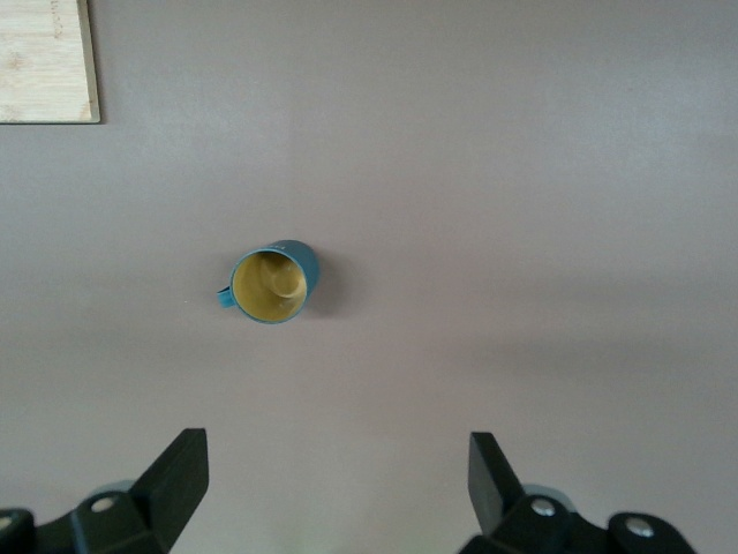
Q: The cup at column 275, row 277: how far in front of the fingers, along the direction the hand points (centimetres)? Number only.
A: 40.4
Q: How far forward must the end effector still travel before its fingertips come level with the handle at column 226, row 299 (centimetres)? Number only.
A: 35.7
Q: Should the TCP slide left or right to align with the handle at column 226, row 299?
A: left
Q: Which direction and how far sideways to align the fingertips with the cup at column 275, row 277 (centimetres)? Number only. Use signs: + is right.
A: -10.7
